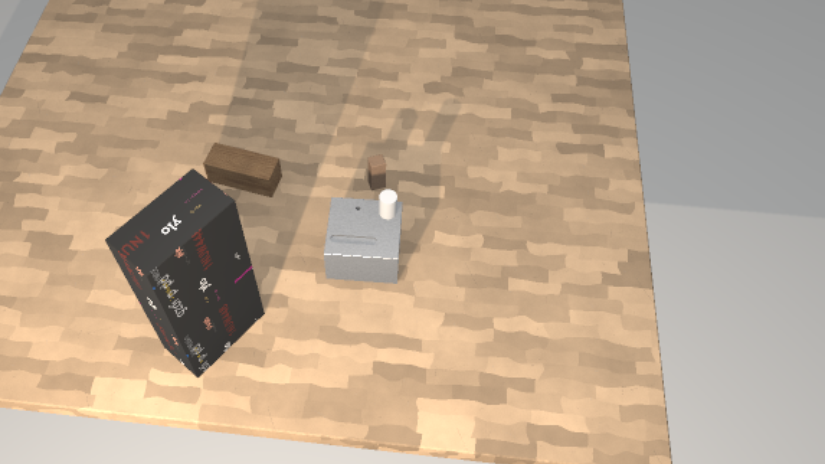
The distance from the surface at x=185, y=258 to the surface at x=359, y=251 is 25.4 cm.
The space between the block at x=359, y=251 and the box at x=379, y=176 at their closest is 5.7 cm.
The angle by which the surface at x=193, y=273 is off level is 90°.
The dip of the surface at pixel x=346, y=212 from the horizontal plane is 0°.
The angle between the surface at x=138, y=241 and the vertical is 90°.
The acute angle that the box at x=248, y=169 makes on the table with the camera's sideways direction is 15°.
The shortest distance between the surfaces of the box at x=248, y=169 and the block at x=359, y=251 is 9.4 cm.
